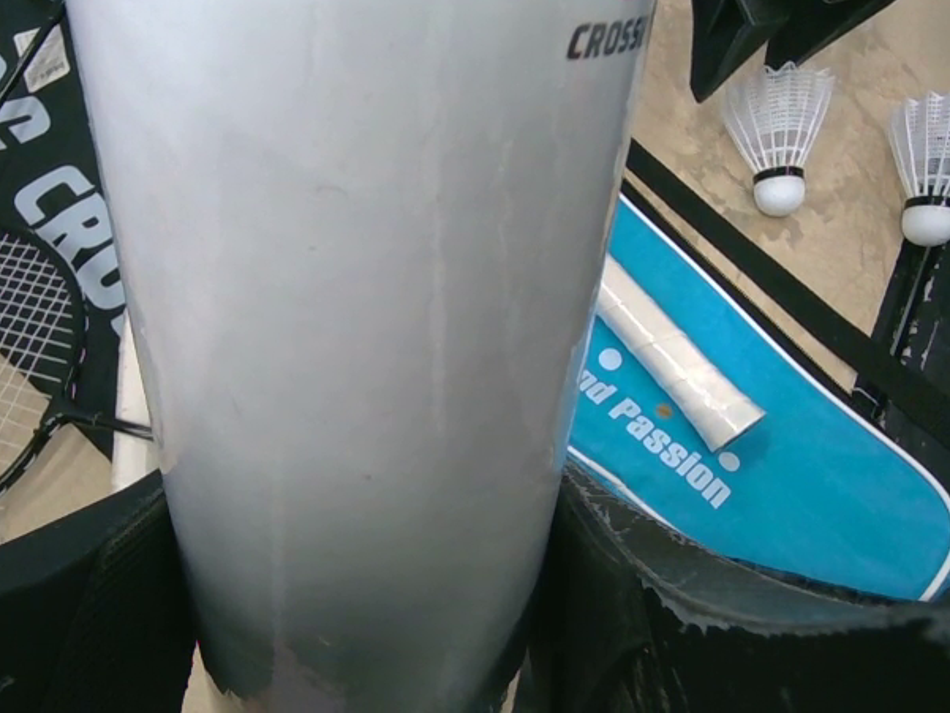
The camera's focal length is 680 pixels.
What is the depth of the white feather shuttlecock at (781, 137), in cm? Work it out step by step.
Real size ≈ 5.2 cm
Endpoints: (725, 122), (812, 146)
Apparent size = √((812 - 725)² + (146 - 122)²) = 90 px
Depth = focal length · real size / apparent size = 680 · 5.2 / 90 = 39.3 cm
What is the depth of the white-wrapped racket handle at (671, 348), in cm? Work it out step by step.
Real size ≈ 2.5 cm
Endpoints: (649, 371), (685, 335)
Apparent size = √((685 - 649)² + (371 - 335)²) = 51 px
Depth = focal length · real size / apparent size = 680 · 2.5 / 51 = 33.3 cm
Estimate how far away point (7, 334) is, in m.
0.402
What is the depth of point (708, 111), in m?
0.439
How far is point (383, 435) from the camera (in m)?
0.072
